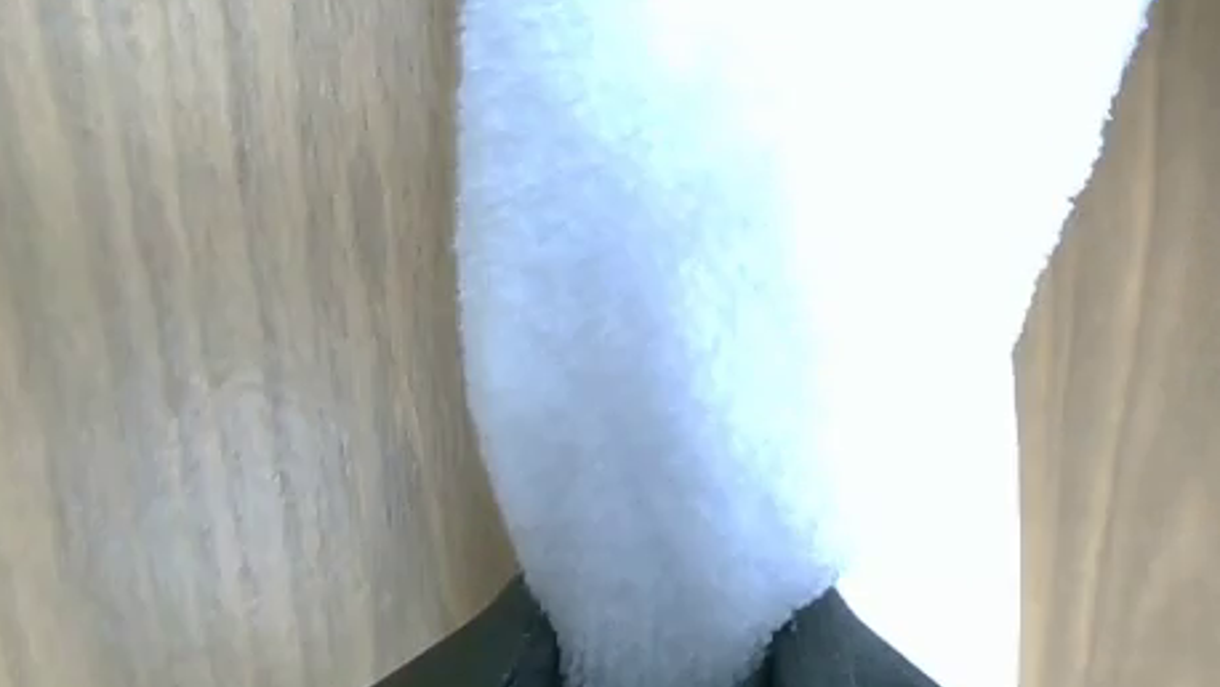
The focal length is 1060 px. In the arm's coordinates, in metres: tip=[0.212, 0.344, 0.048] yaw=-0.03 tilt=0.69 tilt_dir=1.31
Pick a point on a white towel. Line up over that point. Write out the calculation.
White towel: pixel (803, 22)
Where the gripper would land: (679, 551)
Error right in the picture ≈ 0.011 m
Error up in the picture ≈ 0.068 m
Picture right, in the arm's axes = (cos(yaw), sin(yaw)) = (cos(-0.03), sin(-0.03)) = (1.000, -0.030)
Picture up, in the arm's axes = (-sin(yaw), cos(yaw)) = (0.030, 1.000)
Move = error right × picture right + error up × picture up = 0.011 × (1.000, -0.030) + 0.068 × (0.030, 1.000) = (0.013, 0.068) m
Goal = tip + move = (0.212, 0.344) + (0.013, 0.068) = (0.225, 0.412) m
Length of the move = √(0.013² + 0.068²) = 0.069 m
Lined up to begin with (within 0.02 m)? 0.069 ≥ 0.02, so no
